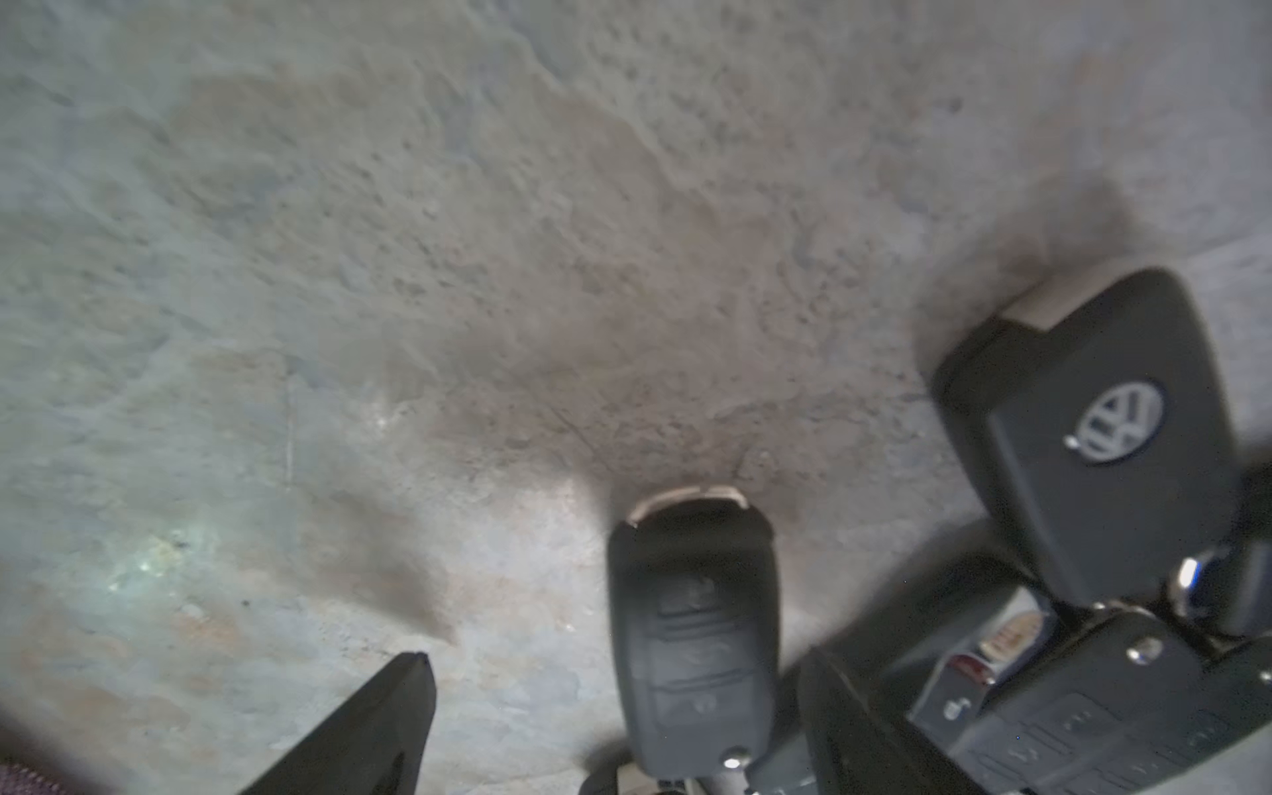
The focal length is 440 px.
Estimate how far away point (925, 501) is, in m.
0.09
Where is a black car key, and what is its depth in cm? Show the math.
Location: (691, 548)
Edge pixels: (612, 637), (778, 628)
Size in pixels = sqrt((778 - 612)^2 + (637 - 628)^2) = 166 px
Actual size ≈ 3.2 cm
Distance from the camera = focal length * actual size / size in pixels = 440 * 3.2 / 166 = 8.5 cm
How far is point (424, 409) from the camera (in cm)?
7.8
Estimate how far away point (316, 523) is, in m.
0.09
